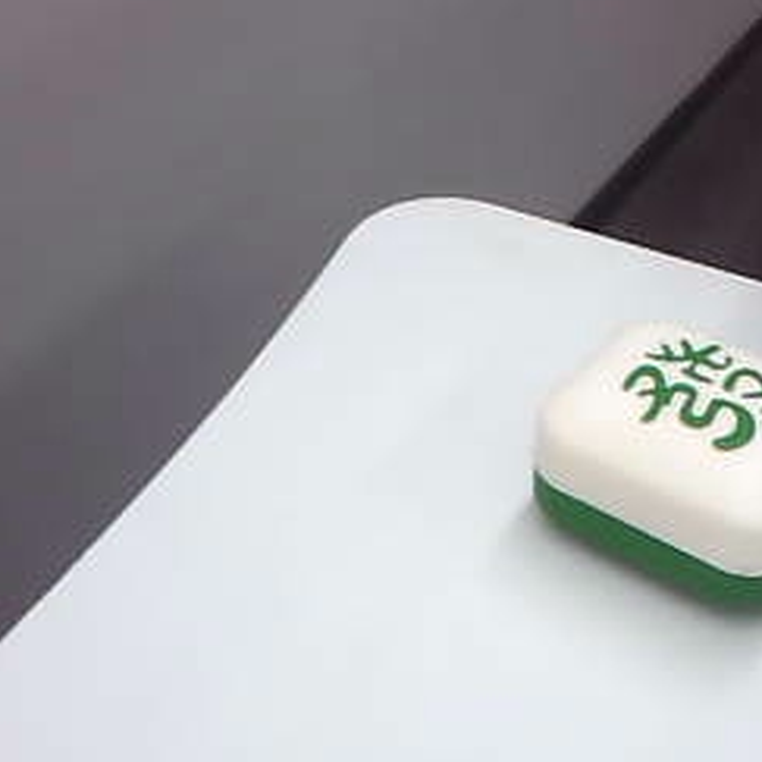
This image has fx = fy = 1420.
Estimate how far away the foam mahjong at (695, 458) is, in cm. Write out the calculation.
Actual span ≈ 8.6 cm
Opposite edges: (649, 572), (741, 349)
Span in pixels = √((741 - 649)² + (572 - 349)²) = 241 px
Distance = focal length · actual span / span in pixels = 1420 · 8.6 / 241 = 50.7 cm
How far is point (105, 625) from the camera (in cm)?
48.7
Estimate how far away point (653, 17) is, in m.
1.79
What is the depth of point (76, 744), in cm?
44.8
